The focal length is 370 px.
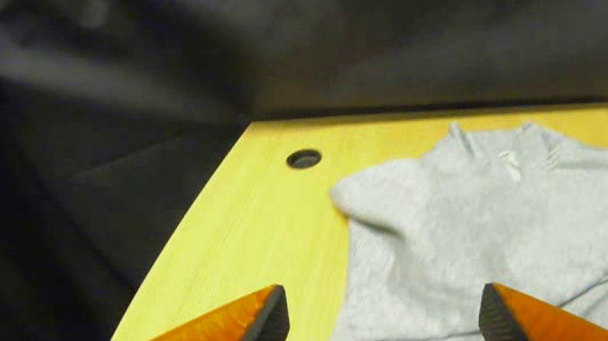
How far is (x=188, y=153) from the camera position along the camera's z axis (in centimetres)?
63.7

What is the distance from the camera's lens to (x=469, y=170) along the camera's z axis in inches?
15.51

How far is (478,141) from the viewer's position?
44.8cm

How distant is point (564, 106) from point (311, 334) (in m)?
0.551

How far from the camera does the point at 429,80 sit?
1.662 feet

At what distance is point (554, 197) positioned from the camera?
12.42 inches

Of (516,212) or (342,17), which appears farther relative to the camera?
(342,17)

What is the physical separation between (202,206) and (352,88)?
0.966ft

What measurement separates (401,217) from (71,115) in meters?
0.576

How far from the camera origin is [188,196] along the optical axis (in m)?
0.682

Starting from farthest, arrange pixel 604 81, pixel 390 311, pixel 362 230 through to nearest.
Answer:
pixel 604 81 → pixel 362 230 → pixel 390 311

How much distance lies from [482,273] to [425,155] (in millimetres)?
224

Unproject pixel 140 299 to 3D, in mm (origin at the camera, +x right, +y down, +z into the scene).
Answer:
(-182, 157, 345)

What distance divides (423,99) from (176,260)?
433 mm

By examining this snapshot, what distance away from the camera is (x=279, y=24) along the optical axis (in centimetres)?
48.1

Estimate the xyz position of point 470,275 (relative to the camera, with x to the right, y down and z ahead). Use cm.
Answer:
(12.0, 9.4, 24.6)

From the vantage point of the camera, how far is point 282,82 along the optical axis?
0.553m

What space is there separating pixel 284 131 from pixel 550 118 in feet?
1.427

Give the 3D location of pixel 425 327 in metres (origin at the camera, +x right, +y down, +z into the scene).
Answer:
(0.085, 0.140, 0.247)

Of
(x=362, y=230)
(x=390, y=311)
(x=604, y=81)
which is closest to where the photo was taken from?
(x=390, y=311)

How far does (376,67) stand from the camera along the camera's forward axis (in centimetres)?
50.9

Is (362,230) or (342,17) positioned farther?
(342,17)

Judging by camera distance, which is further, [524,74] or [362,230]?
[524,74]
